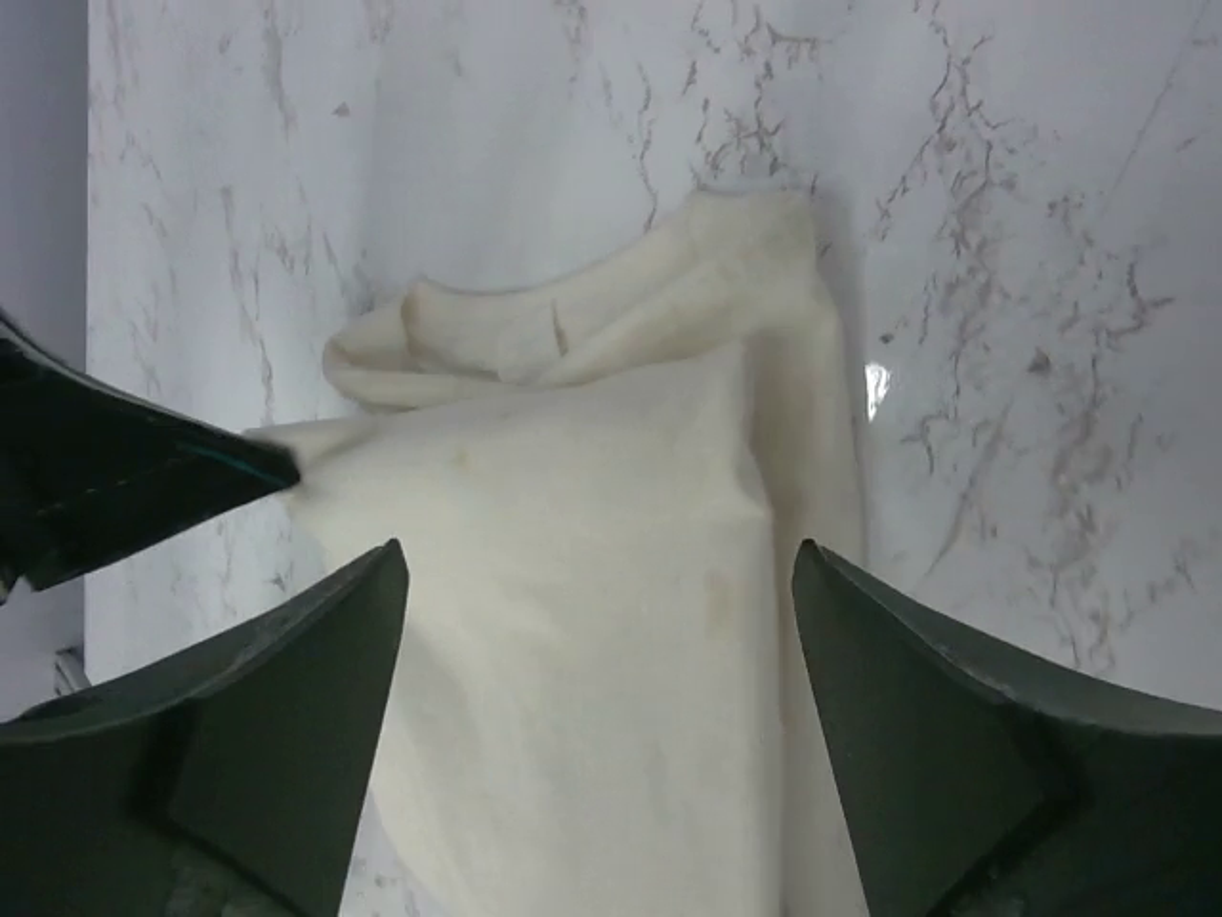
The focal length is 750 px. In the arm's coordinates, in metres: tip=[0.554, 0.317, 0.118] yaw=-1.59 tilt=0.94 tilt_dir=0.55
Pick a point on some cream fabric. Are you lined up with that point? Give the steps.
Cream fabric: at (524, 562)
Going straight down, the gripper lands at: (756, 510)
Offset right in the image: about -0.086 m
Offset up in the image: about -0.027 m
Image right, in the arm's axes = (cos(yaw), sin(yaw)) = (cos(-1.59), sin(-1.59)) = (-0.019, -1.000)
Image up, in the arm's axes = (-sin(yaw), cos(yaw)) = (1.000, -0.019)
Move = offset right * image right + offset up * image up = -0.086 * (-0.019, -1.000) + (-0.027) * (1.000, -0.019) = (-0.025, 0.087) m
New position = tip + move = (0.554, 0.317) + (-0.025, 0.087) = (0.529, 0.404) m
Distance to move = sqrt((-0.025)^2 + 0.087^2) = 0.091 m
Lined up (within 0.02 m)? 0.091 >= 0.02, so no
